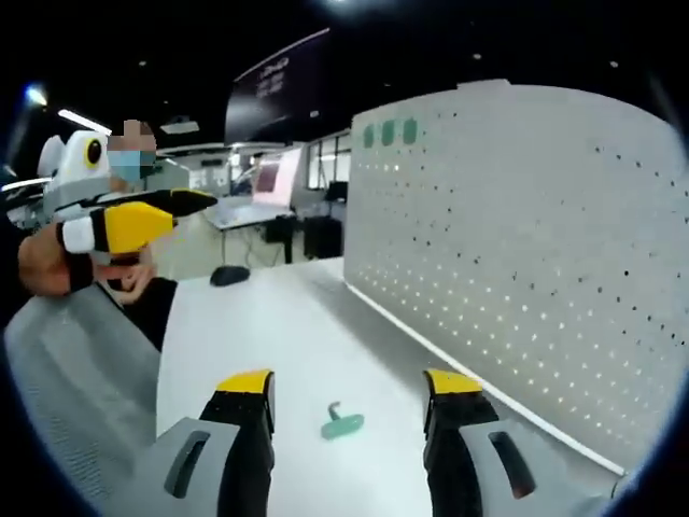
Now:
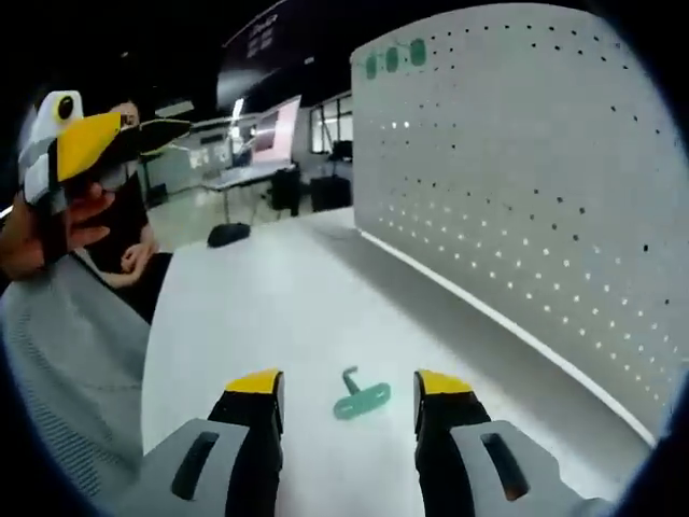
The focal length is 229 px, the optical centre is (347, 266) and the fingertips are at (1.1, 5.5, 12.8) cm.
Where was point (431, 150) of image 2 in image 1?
[424, 219]
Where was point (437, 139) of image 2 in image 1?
[432, 209]
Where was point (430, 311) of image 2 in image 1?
[407, 365]
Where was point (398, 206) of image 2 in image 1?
[388, 271]
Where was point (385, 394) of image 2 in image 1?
[359, 422]
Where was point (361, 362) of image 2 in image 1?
[343, 399]
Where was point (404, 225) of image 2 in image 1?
[393, 291]
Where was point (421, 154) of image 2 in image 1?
[414, 222]
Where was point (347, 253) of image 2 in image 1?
[335, 305]
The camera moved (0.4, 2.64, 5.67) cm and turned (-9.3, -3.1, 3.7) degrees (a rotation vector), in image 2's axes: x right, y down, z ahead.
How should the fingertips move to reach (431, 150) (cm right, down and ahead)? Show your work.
In image 1: (424, 219)
Lens distortion: too large to triangulate
Depth ≈ 23.9 cm
Right of the camera ≈ 10.1 cm
Down from the camera ≈ -14.1 cm
From the fingertips = (right, down, depth) - fingertips = (10.1, -14.1, 23.9) - (1.1, 5.5, 12.8) = (9.0, -19.6, 11.1) cm
Is that point where the fingertips would close? no
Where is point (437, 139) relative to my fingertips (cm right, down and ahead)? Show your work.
In image 1: (432, 209)
Lens distortion: too large to triangulate
Depth ≈ 22.4 cm
Right of the camera ≈ 10.6 cm
Down from the camera ≈ -14.9 cm
From the fingertips = (right, down, depth) - fingertips = (10.6, -14.9, 22.4) - (1.1, 5.5, 12.8) = (9.5, -20.4, 9.6) cm
Is that point where the fingertips would close? no
